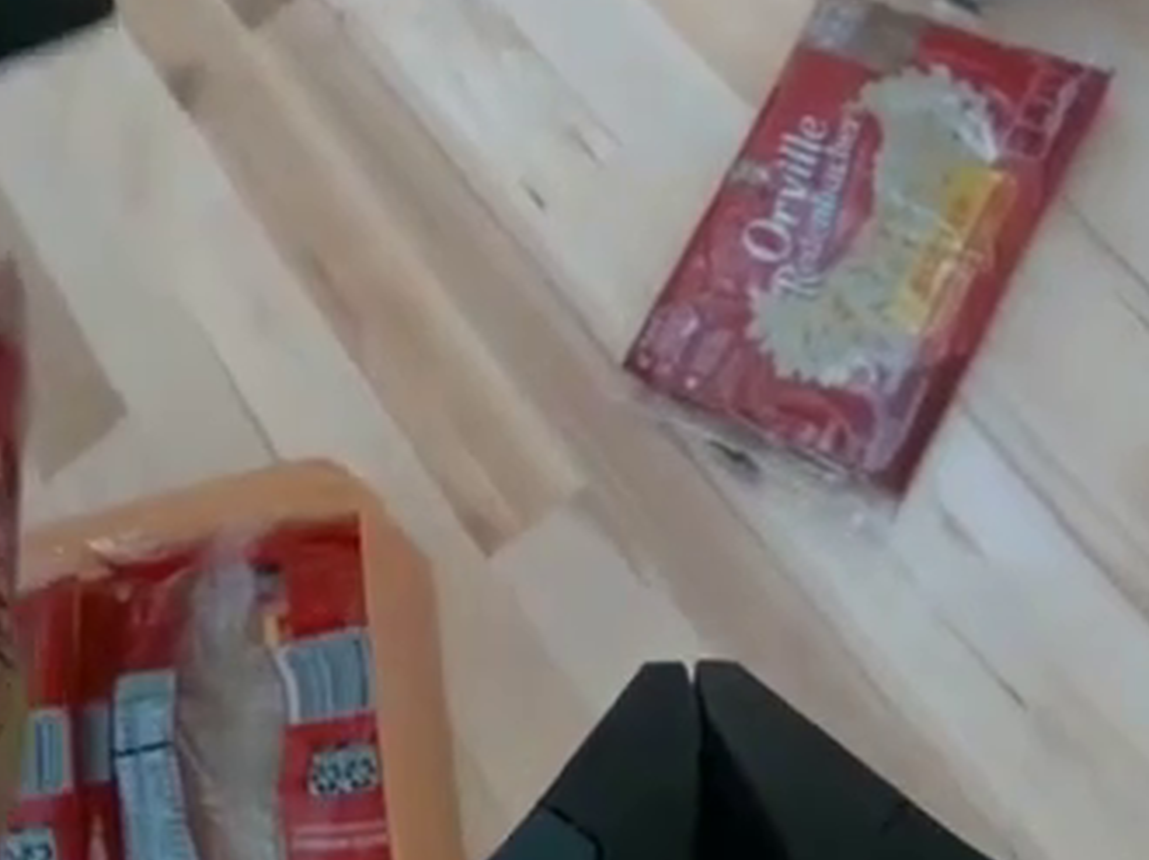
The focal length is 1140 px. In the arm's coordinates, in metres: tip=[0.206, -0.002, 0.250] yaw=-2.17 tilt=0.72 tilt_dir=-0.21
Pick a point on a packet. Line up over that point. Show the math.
Packet: pixel (823, 311)
Spot straight below the gripper: (878, 822)
Gap right in the image ≈ -0.005 m
Gap up in the image ≈ 0.163 m
Image right, in the arm's axes = (cos(yaw), sin(yaw)) = (cos(-2.17), sin(-2.17)) = (-0.564, -0.826)
Image up, in the arm's axes = (-sin(yaw), cos(yaw)) = (0.826, -0.564)
Move = gap right * image right + gap up * image up = -0.005 * (-0.564, -0.826) + 0.163 * (0.826, -0.564) = (0.137, -0.088) m
Target = tip + move = (0.206, -0.002) + (0.137, -0.088) = (0.343, -0.090) m
Length of the move = sqrt(0.137^2 + (-0.088)^2) = 0.163 m
Lined up before moving (within 0.02 m)? 0.163 >= 0.02, so no
